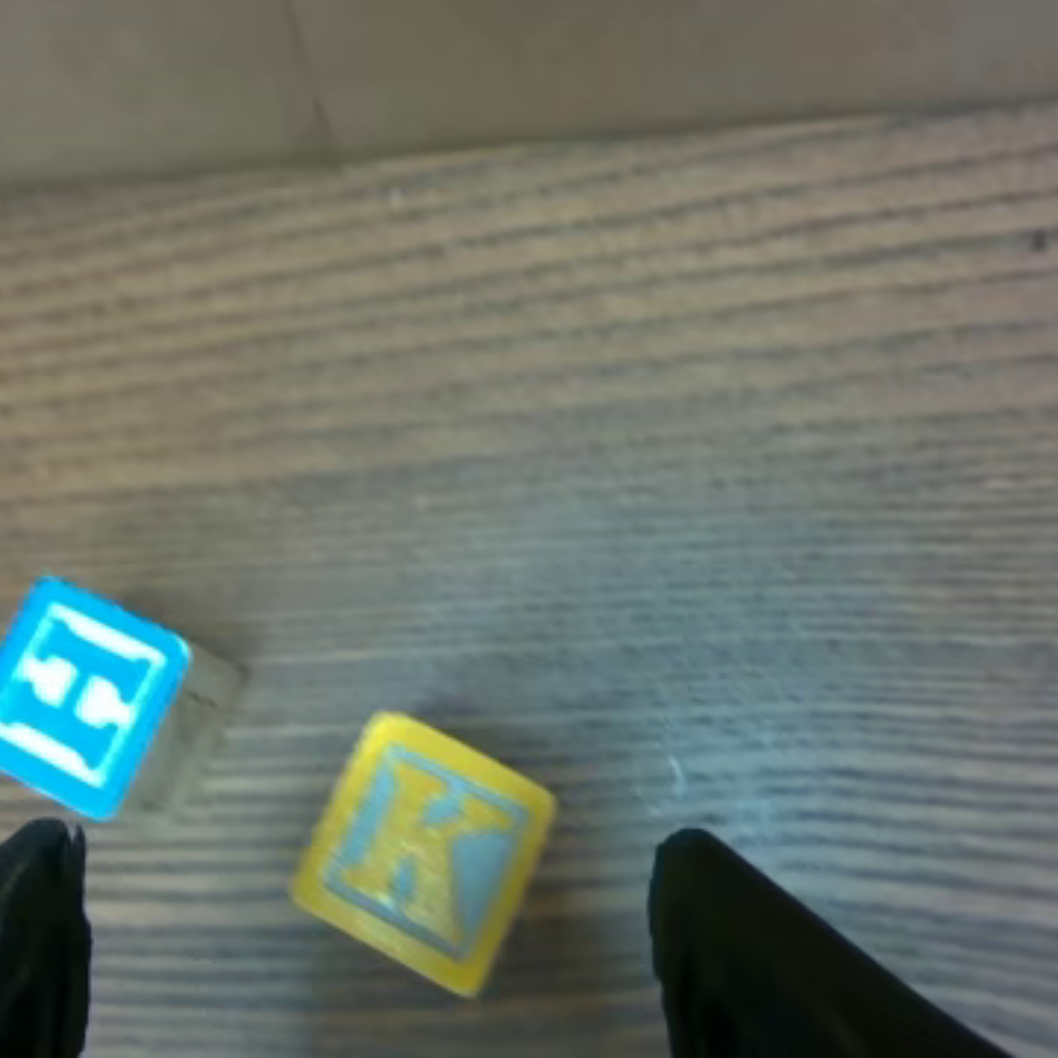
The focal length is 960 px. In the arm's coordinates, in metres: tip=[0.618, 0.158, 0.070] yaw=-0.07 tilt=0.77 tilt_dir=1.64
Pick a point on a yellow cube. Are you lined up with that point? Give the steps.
Yellow cube: pixel (436, 821)
Where the gripper would land if lowered straight down: (437, 868)
Gap right in the image ≈ 0.000 m
Gap up in the image ≈ 0.006 m
Image right, in the arm's axes = (cos(yaw), sin(yaw)) = (cos(-0.07), sin(-0.07)) = (0.998, -0.070)
Image up, in the arm's axes = (-sin(yaw), cos(yaw)) = (0.070, 0.998)
Move = gap right × image right + gap up × image up = 0.000 × (0.998, -0.070) + 0.006 × (0.070, 0.998) = (0.000, 0.006) m
Target = tip + move = (0.618, 0.158) + (0.000, 0.006) = (0.618, 0.164) m
Length of the move = √(0.000² + 0.006²) = 0.006 m
Lined up (within 0.02 m)? 0.006 < 0.02, so yes
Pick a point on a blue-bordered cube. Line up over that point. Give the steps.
Blue-bordered cube: pixel (101, 706)
Where the gripper would land if lowered straight down: (437, 868)
Gap right in the image ≈ -0.053 m
Gap up in the image ≈ 0.022 m
Image right, in the arm's axes = (cos(yaw), sin(yaw)) = (cos(-0.07), sin(-0.07)) = (0.998, -0.070)
Image up, in the arm's axes = (-sin(yaw), cos(yaw)) = (0.070, 0.998)
Move = gap right × image right + gap up × image up = -0.053 × (0.998, -0.070) + 0.022 × (0.070, 0.998) = (-0.051, 0.026) m
Target = tip + move = (0.618, 0.158) + (-0.051, 0.026) = (0.567, 0.184) m
Length of the move = √((-0.051)² + 0.026²) = 0.057 m
Lined up before moving (within 0.02 m)? 0.057 ≥ 0.02, so no
